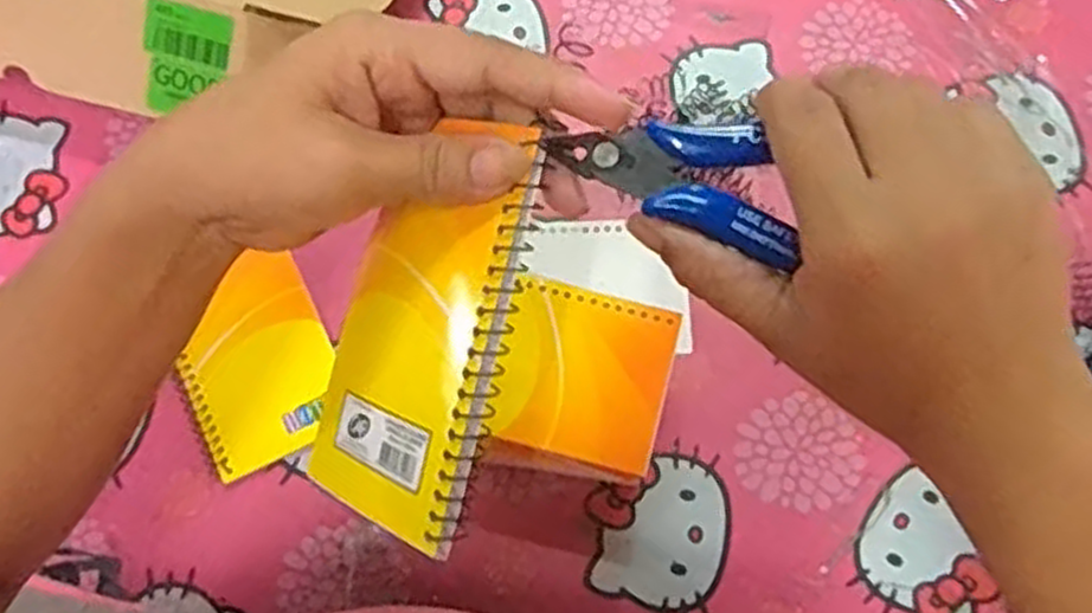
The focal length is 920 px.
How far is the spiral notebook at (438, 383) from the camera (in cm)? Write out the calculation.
Endpoints: (536, 155), (435, 560)
Actual size: about 13.5 cm
Size in the image = sqrt((536 - 435)^2 + (560 - 155)^2) = 417 px
Depth = focal length * actual size / size in the image = 920 * 13.5 / 417 = 29.8 cm
